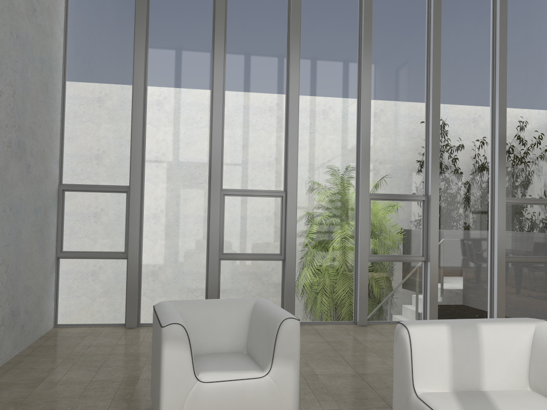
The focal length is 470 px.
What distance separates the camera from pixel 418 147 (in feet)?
19.9

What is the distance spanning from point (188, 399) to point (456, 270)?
177 inches

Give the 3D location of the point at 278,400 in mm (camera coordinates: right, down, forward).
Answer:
(30, 1141, 2761)

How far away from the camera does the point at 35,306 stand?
474 cm

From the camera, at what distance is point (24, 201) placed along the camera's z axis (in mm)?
4389

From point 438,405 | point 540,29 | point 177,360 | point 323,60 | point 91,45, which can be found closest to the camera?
point 438,405

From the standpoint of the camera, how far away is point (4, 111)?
389 cm

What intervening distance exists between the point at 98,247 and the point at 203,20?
9.78 feet

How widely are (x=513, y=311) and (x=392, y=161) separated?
254 centimetres

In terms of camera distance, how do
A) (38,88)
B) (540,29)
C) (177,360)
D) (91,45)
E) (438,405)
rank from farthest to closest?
(540,29) → (91,45) → (38,88) → (177,360) → (438,405)

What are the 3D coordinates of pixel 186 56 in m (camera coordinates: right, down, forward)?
(-1.04, -1.77, 5.66)

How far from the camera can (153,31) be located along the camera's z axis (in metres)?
5.62

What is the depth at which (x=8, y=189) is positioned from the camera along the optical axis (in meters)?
4.03

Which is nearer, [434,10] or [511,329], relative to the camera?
[511,329]

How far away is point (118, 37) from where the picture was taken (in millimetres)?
5558

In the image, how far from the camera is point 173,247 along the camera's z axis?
18.3 feet

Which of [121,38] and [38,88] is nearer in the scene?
[38,88]

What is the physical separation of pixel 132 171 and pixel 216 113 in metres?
1.18

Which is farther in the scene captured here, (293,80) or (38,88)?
(293,80)

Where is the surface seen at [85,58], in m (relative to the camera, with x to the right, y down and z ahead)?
(-2.18, -1.70, 5.50)

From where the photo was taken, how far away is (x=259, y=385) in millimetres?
2733

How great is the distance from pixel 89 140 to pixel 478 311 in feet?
17.3

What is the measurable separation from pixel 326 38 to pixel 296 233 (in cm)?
246
